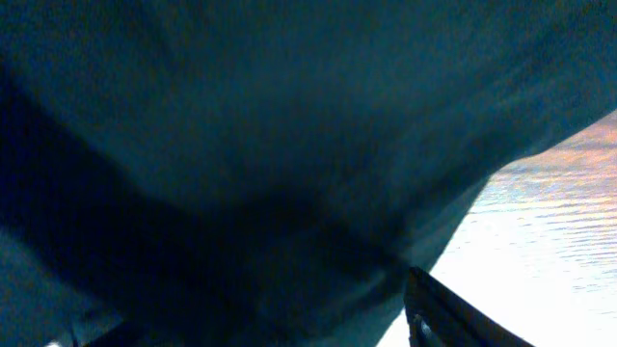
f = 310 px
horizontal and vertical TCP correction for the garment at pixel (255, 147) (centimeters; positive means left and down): (1.7, -3.3)
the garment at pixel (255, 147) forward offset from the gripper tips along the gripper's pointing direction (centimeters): 2.9
